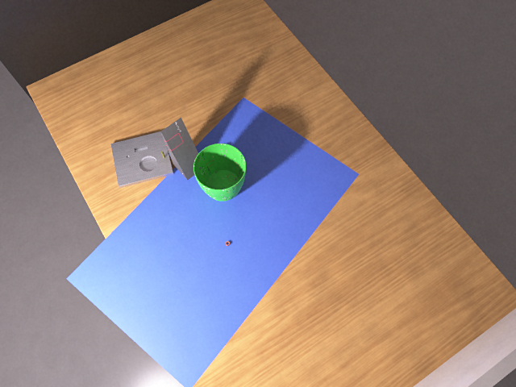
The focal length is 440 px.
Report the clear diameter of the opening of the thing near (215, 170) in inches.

4

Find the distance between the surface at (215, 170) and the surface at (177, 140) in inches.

5

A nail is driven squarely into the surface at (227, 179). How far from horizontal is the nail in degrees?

90

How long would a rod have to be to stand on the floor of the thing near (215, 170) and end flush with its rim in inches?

4

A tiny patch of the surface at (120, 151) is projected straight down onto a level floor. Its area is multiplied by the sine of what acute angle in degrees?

90

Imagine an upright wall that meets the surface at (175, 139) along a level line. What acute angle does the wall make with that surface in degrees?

20

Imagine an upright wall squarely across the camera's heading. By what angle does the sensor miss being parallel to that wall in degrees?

66

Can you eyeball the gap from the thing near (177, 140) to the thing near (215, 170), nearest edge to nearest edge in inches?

1

